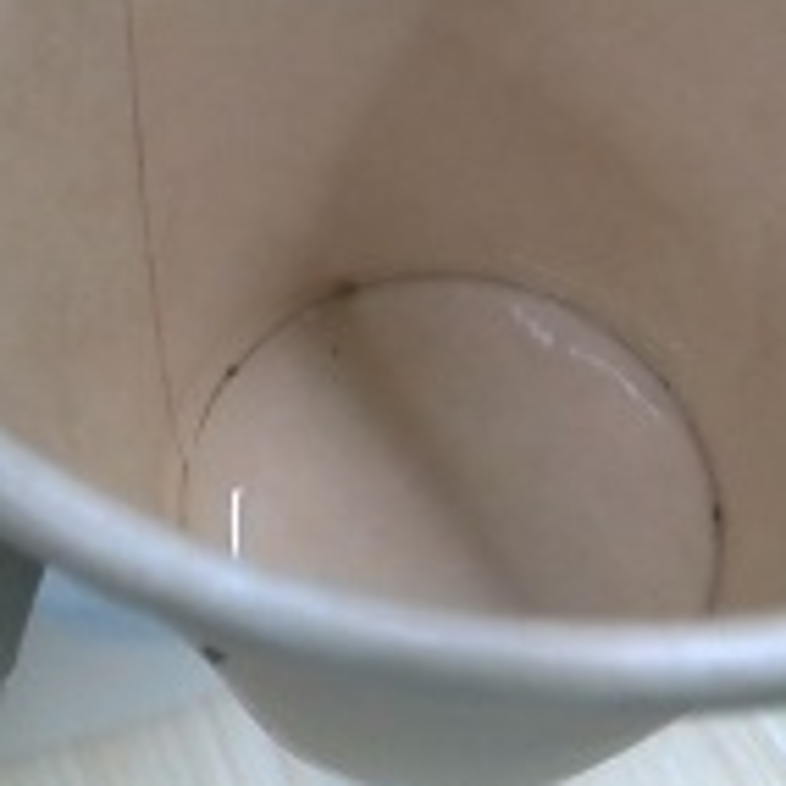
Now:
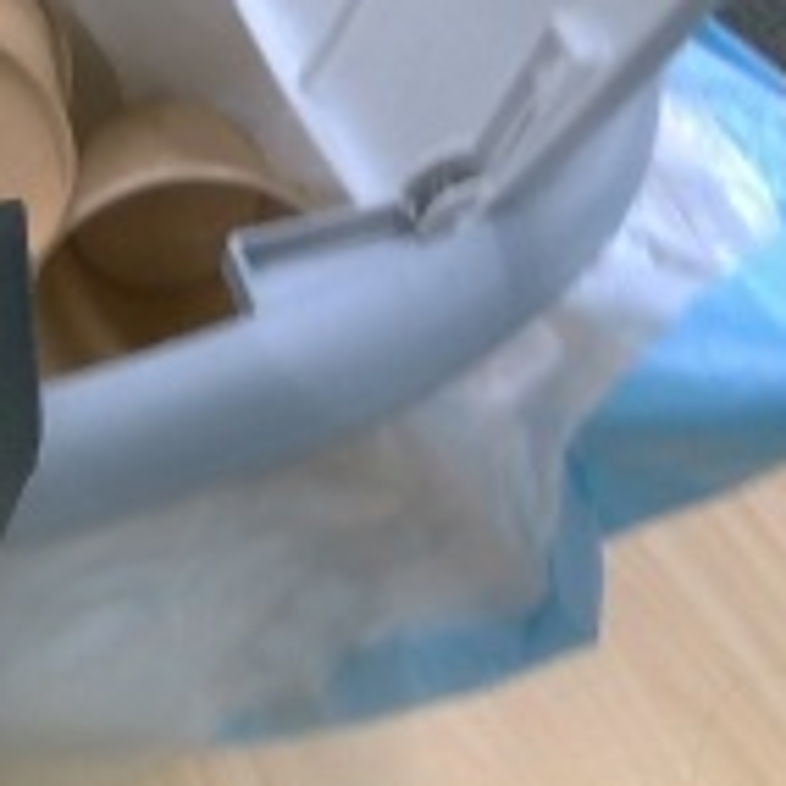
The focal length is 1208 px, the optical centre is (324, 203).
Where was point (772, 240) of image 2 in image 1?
hidden
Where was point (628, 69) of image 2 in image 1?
moved
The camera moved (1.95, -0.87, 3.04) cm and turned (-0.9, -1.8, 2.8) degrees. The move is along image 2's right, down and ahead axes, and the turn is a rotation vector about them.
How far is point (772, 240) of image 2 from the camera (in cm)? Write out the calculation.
Match in image 1: hidden, so can't triangulate
Estimated depth: about 14.9 cm
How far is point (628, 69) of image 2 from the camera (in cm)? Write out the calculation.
Match in image 1: it moved, so can't triangulate
Estimated depth: about 13.0 cm
